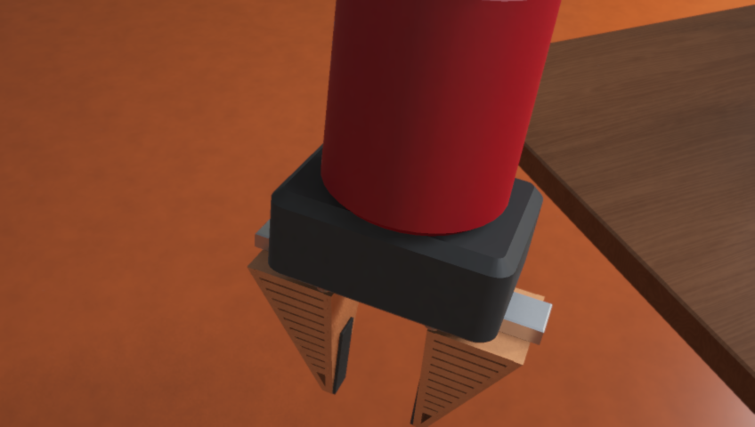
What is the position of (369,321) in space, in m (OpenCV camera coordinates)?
(-0.017, 0.213, 1.467)

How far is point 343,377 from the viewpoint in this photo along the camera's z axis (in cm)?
26.8

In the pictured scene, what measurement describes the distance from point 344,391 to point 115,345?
1.461 feet

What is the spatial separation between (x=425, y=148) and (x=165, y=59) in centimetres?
222.0

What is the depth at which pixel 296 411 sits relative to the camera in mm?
1303

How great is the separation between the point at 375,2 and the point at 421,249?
0.213ft

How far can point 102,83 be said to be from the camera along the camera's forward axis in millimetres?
2131

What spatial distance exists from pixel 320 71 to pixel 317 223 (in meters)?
2.067

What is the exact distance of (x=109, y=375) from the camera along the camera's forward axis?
4.427 feet

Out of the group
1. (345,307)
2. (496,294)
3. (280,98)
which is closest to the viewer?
(496,294)

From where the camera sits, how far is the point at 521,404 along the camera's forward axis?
4.357 feet

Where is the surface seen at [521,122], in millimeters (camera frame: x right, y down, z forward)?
(36, -23, 184)

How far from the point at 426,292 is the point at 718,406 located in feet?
4.351

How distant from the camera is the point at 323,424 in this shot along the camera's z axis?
1284 millimetres

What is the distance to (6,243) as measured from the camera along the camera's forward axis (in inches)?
63.35

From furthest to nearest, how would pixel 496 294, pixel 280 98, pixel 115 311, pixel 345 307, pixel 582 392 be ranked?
1. pixel 280 98
2. pixel 115 311
3. pixel 582 392
4. pixel 345 307
5. pixel 496 294

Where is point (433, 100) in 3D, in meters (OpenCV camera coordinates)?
(0.013, -0.026, 0.170)

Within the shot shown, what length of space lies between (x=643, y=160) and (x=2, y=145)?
1720 mm

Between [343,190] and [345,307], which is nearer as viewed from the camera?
[343,190]

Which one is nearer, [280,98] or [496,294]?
[496,294]

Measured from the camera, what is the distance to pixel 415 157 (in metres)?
0.178

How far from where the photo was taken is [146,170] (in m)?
1.822

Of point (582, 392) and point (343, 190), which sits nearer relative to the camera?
point (343, 190)
